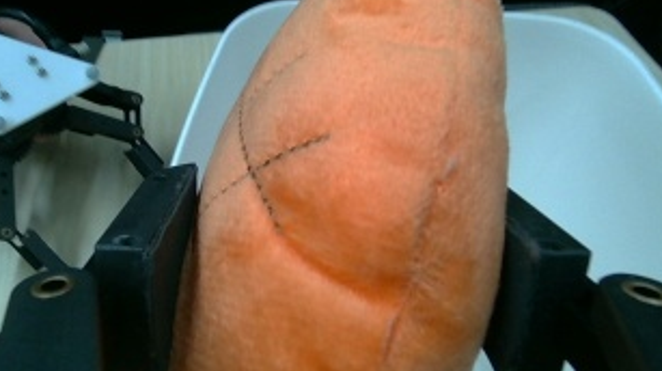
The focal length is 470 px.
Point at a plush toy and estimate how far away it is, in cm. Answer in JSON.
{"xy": [354, 188], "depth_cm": 6.3}
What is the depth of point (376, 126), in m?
0.065
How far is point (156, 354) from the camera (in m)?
0.072
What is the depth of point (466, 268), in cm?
6.5
